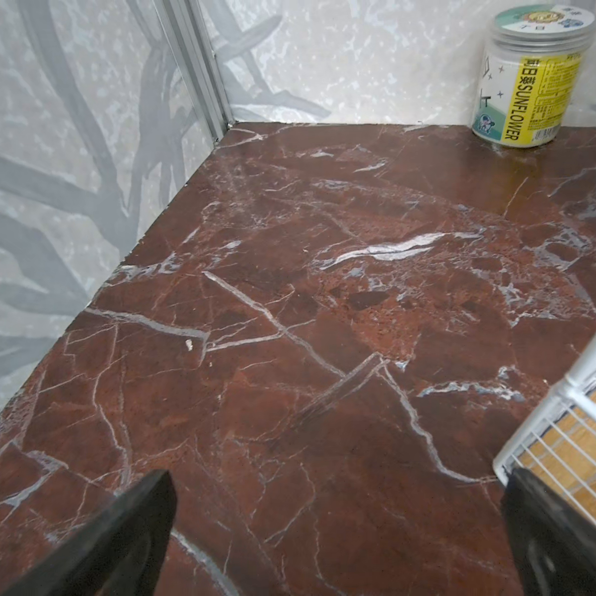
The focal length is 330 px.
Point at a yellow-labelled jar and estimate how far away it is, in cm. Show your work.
Pixel: (540, 36)
Edges: (483, 62), (573, 84)
Size in the image = √((573 - 483)² + (84 - 62)²) = 93 px
True size ≈ 7.8 cm
Depth = focal length · true size / size in the image = 330 · 7.8 / 93 = 27.7 cm
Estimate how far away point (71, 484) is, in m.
0.17
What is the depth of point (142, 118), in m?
0.34
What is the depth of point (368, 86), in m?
0.38
